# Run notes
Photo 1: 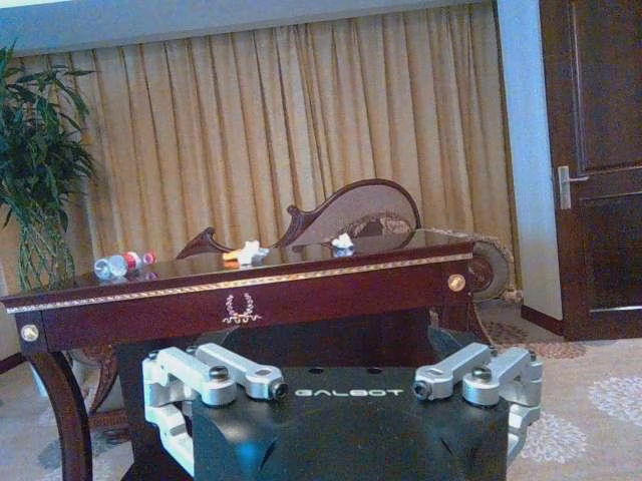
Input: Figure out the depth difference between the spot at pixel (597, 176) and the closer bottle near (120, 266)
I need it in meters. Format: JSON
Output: {"value_m": 1.08}
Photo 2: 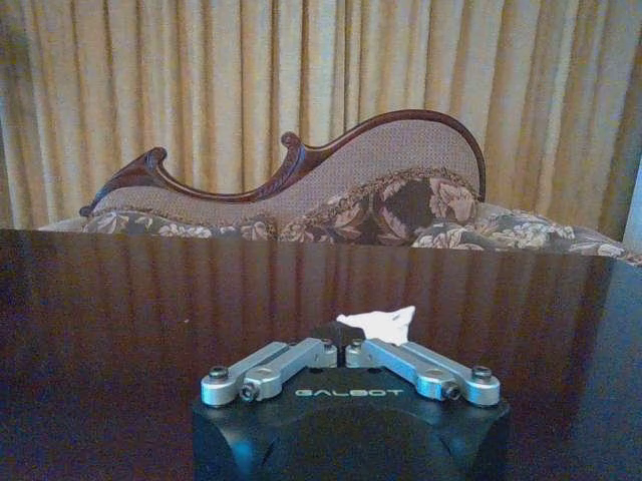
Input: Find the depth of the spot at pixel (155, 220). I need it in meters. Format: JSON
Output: {"value_m": 1.47}
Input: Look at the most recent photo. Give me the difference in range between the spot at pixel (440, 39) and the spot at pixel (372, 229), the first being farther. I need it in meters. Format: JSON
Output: {"value_m": 0.63}
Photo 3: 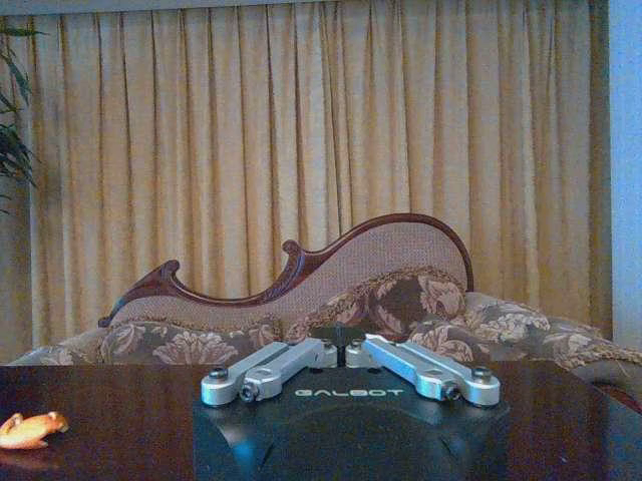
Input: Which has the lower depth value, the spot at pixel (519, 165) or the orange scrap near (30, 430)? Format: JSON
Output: {"value": "orange scrap near (30, 430)"}
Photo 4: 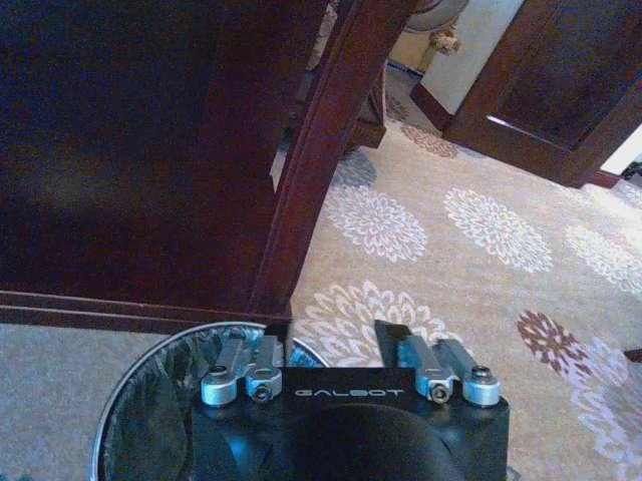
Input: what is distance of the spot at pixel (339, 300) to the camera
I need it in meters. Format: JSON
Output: {"value_m": 0.87}
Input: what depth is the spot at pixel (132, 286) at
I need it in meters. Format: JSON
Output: {"value_m": 0.65}
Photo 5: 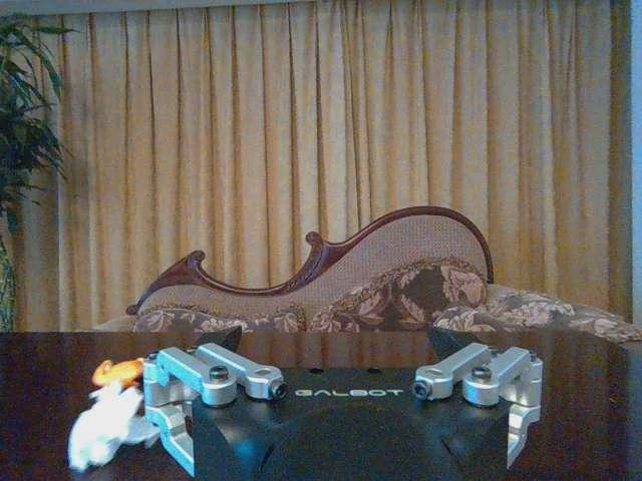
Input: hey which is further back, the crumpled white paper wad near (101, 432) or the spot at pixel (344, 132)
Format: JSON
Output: {"value": "spot at pixel (344, 132)"}
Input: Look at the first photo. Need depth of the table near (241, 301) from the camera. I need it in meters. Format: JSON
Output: {"value_m": 0.98}
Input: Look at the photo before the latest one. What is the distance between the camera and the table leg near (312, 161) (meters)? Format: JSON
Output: {"value_m": 0.53}
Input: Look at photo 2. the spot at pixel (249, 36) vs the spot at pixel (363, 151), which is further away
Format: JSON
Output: {"value": "spot at pixel (249, 36)"}
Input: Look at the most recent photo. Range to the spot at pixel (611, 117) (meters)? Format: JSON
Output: {"value_m": 2.26}
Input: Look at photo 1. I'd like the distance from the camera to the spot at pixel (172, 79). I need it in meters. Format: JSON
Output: {"value_m": 3.03}
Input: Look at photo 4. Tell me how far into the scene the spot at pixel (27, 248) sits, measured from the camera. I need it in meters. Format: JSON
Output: {"value_m": 0.63}
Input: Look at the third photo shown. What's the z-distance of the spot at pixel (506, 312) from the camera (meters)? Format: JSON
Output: {"value_m": 1.34}
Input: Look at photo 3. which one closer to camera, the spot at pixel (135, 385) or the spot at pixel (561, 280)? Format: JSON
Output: {"value": "spot at pixel (135, 385)"}
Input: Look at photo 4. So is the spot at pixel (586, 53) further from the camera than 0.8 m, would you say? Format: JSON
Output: {"value": true}
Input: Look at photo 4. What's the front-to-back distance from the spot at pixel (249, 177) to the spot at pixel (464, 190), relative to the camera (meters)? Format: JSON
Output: {"value_m": 0.63}
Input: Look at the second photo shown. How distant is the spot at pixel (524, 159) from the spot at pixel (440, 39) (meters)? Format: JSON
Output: {"value_m": 0.79}
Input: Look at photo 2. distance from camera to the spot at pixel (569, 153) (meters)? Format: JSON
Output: {"value_m": 2.13}
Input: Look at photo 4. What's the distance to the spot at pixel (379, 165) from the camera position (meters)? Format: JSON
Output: {"value_m": 1.45}
